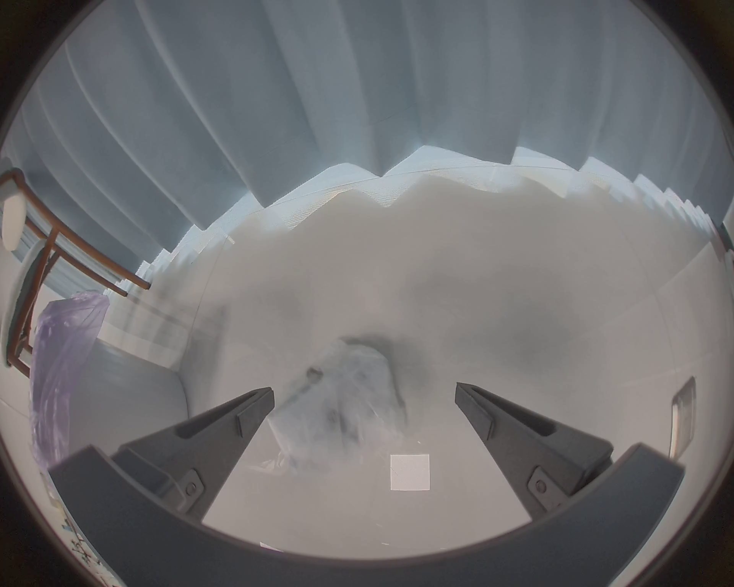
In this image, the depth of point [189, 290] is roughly 0.343 metres.
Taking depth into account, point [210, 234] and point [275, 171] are 0.274 metres apart.
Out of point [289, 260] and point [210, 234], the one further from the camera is point [210, 234].
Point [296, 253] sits 0.289 metres from the camera.
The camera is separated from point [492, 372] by 0.155 metres.
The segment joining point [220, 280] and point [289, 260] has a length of 0.162 metres.
